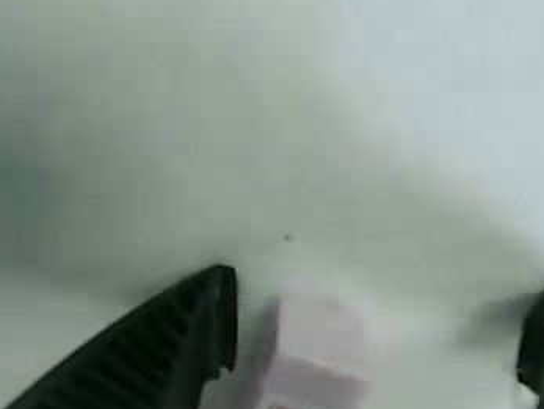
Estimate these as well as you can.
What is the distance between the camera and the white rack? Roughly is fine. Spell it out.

No white rack visible

